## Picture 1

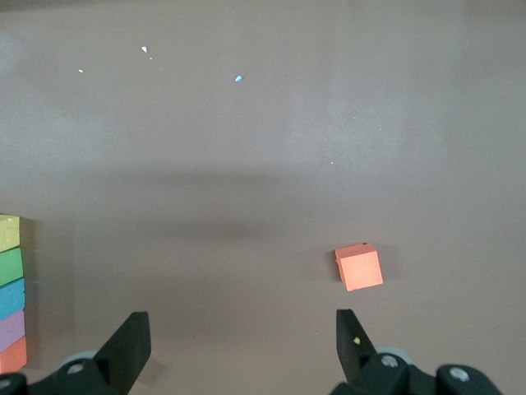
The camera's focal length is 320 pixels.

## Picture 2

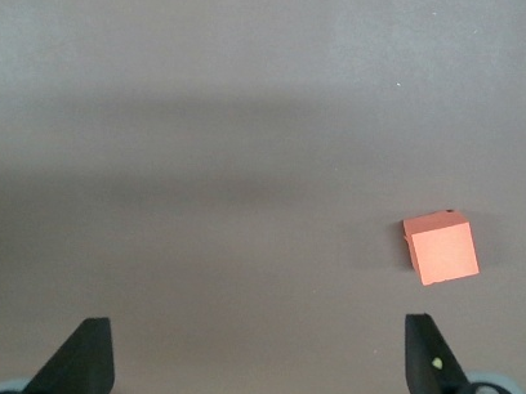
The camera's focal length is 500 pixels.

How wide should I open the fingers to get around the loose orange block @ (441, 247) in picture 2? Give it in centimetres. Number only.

6.7

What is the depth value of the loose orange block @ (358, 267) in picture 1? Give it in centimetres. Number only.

53.0

